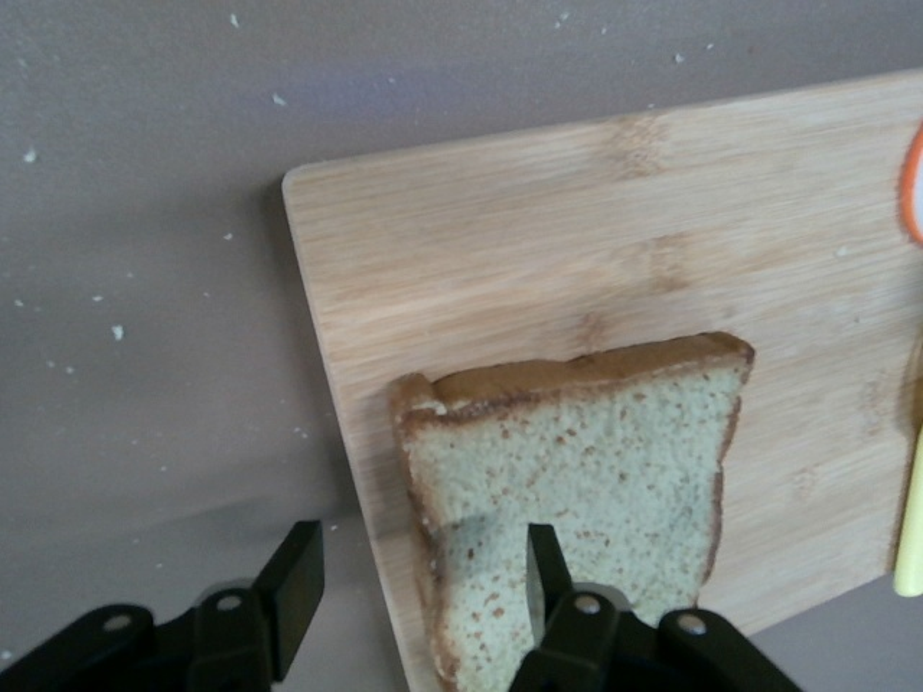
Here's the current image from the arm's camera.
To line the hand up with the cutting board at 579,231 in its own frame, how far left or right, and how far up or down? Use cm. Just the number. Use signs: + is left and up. (-4.4, 9.3)
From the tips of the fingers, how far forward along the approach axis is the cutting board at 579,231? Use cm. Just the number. 1.0
